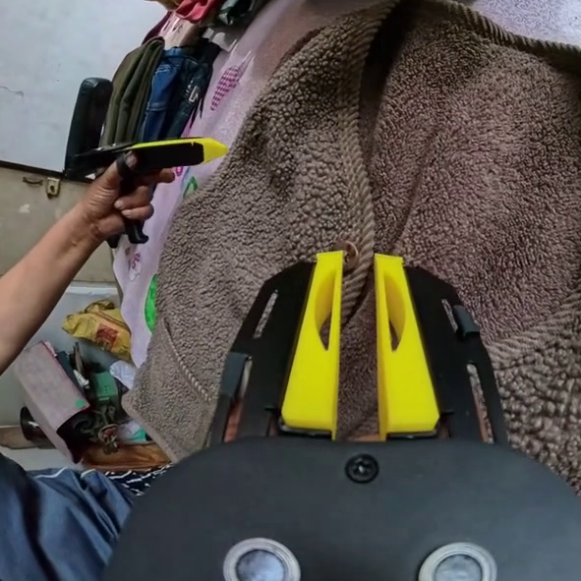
For this image, is the camera closer to the surface at <339, 8> or not, when compared with the point @ <512, 185>? Answer yes or no.
Answer:
No.
Find the real distance, not the image one, between the surface at <556, 268> and the point @ <512, 185>. Answer in centimeters. Roughly is fine. Tell me briefly.
Answer:
About 6 cm, straight-line.
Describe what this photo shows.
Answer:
A black gripper with two yellow fingers reaches over a large, rumpled brown fleecy cloth with a corded edge. On the left, a person's arm holds a similar black and yellow tool. Folded clothes are at the top left, and a clutter of bags and other items is lower down on the left.
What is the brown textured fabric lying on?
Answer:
It is lying on a pale pinkish-purple sheet with colourful patterns, which looks like a bed covering.
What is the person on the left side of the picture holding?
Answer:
It is a black hand-held gripper with a yellow tip.
At what distance from the camera does the surface at <362, 42> appear? Answer in centimeters. Roughly is fine. Answer in a sentence.
Answer:
It's 16 cm away.
Check which of the surface at <556, 268> and the surface at <390, 138> is farther from the camera. Answer in a sentence.
Answer:
The surface at <390, 138> is the more distant one.
